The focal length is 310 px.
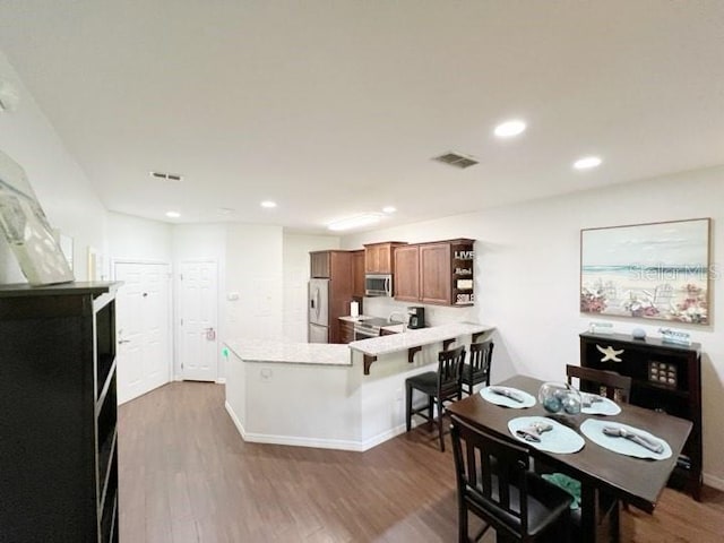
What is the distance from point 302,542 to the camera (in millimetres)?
2074

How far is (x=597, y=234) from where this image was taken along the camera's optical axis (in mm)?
3240

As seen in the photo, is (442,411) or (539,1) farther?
(442,411)

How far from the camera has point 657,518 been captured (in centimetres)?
229

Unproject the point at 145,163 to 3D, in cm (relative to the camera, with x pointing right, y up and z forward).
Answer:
(-171, 85, 245)

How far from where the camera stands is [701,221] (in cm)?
265

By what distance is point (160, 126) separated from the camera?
5.98 ft

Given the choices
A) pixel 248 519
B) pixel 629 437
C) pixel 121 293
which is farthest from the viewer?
pixel 121 293

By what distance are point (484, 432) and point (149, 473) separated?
297 centimetres

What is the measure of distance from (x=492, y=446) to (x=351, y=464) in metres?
1.79

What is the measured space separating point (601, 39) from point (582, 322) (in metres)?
3.05

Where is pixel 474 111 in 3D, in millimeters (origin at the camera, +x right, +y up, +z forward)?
(606, 862, 1672)

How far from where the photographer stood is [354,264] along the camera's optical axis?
663 centimetres

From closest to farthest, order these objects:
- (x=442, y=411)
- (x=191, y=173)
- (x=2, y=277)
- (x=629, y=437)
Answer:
(x=2, y=277) < (x=629, y=437) < (x=191, y=173) < (x=442, y=411)

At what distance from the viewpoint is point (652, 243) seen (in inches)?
114

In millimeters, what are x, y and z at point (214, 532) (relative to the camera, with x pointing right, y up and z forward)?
(-1029, -1818, 2164)

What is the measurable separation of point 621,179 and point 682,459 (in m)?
2.49

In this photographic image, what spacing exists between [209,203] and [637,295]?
4.71 m

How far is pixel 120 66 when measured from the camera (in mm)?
1300

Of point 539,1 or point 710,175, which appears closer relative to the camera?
point 539,1

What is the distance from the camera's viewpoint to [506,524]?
1.64m

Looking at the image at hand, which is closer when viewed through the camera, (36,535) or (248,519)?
(36,535)

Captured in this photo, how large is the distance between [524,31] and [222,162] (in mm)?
2119
